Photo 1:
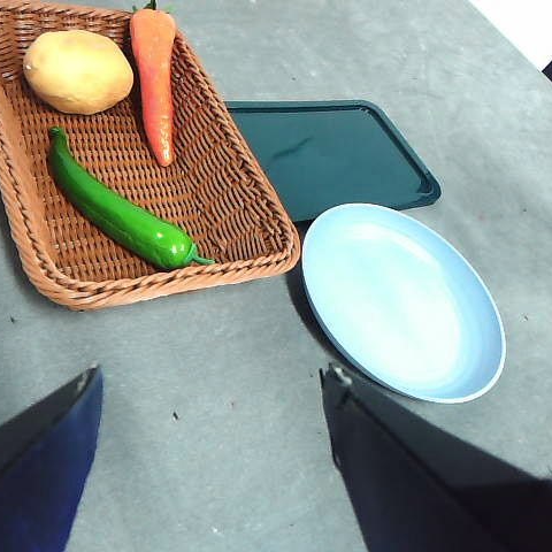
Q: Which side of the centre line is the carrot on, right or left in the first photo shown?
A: left
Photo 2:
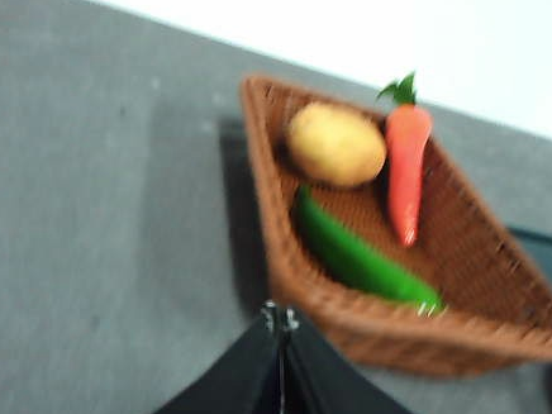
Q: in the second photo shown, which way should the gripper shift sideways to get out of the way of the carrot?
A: left
